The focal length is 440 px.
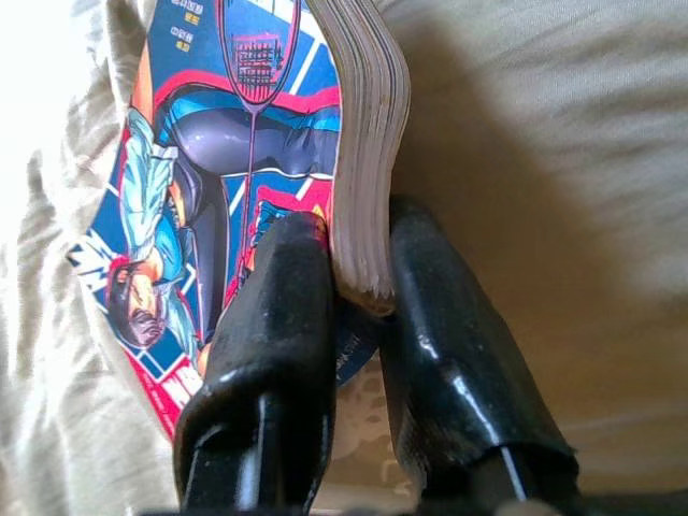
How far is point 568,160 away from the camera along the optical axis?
9.5cm

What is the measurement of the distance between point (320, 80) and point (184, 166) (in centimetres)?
8.1

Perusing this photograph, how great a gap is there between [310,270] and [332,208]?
0.047ft

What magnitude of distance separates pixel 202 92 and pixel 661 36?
0.126 meters

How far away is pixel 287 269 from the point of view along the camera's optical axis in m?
0.064

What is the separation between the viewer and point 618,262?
92mm

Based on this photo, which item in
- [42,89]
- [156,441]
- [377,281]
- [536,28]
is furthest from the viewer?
[42,89]

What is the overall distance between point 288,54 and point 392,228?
0.064 metres

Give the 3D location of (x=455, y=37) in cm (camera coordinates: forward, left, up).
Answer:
(10.6, -2.8, 5.3)

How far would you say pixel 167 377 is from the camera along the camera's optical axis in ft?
0.689

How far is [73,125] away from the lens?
0.871 ft

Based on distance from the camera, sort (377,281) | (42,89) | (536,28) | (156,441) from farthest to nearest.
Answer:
1. (42,89)
2. (156,441)
3. (536,28)
4. (377,281)

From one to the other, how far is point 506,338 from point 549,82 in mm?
65

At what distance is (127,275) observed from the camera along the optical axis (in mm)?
225

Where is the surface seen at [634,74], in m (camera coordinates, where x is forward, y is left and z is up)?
(0.088, -0.060, 0.036)

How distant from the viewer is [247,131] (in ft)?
0.428

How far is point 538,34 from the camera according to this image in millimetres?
96

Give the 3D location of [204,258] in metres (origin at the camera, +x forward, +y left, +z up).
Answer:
(0.166, 0.053, -0.002)

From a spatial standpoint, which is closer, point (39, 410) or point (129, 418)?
point (129, 418)

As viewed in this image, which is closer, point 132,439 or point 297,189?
point 297,189

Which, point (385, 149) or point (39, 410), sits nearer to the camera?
point (385, 149)

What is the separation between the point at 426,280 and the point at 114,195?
20.5cm

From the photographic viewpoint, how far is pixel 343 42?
85 millimetres
